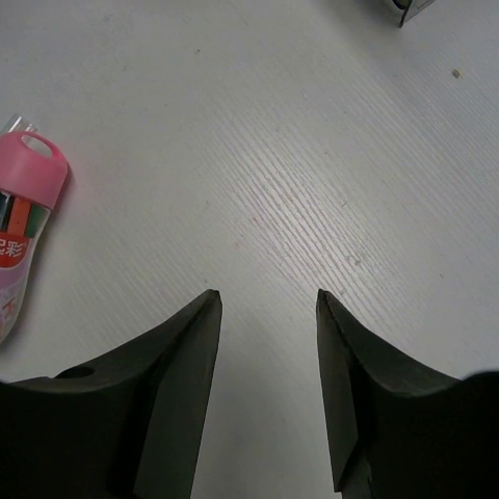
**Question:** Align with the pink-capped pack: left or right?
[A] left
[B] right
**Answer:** A

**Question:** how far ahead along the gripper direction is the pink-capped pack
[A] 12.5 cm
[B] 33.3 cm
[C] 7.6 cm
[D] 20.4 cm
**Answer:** C

